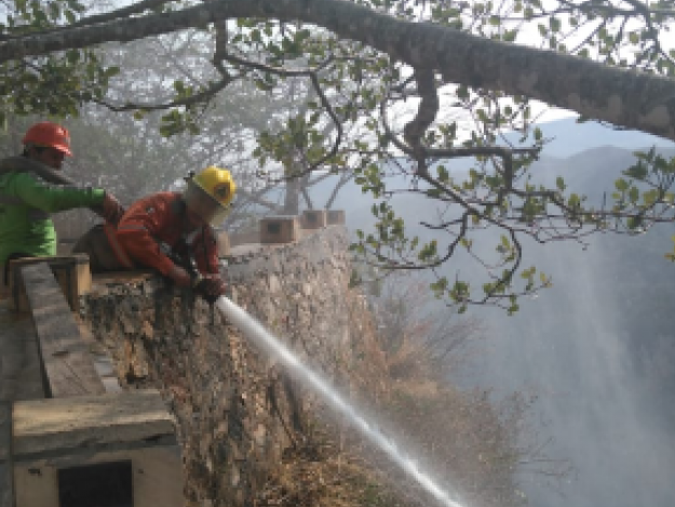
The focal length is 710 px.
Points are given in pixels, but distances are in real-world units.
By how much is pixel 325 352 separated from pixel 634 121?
25.6ft

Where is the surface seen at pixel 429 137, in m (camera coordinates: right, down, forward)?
(0.61, -0.76, 4.69)

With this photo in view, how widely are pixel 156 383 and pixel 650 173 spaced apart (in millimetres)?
3133

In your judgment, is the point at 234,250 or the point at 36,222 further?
the point at 234,250

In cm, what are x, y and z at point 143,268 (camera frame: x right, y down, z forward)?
(-131, 10, 483)

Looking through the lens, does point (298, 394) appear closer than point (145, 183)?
Yes

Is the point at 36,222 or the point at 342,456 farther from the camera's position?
the point at 342,456

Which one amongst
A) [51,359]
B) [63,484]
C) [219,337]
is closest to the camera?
[63,484]

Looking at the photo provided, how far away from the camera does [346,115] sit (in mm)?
4717

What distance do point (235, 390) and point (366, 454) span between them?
2.98 meters

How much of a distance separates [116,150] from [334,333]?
11.4 metres

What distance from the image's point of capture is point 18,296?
12.1 feet

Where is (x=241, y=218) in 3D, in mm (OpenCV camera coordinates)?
(-3070, -1107, 22794)

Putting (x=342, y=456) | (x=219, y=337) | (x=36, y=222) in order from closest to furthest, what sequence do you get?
(x=36, y=222)
(x=219, y=337)
(x=342, y=456)

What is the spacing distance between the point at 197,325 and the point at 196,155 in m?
17.0

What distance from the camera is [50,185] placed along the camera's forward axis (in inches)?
155

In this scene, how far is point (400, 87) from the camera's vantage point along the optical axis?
3791mm

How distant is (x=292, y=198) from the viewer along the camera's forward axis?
23022 mm

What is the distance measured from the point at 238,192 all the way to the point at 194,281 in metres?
17.5

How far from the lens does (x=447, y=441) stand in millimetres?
11899

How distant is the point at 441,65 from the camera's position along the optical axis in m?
2.53

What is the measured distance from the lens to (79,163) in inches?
745

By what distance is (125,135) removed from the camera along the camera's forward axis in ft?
65.9
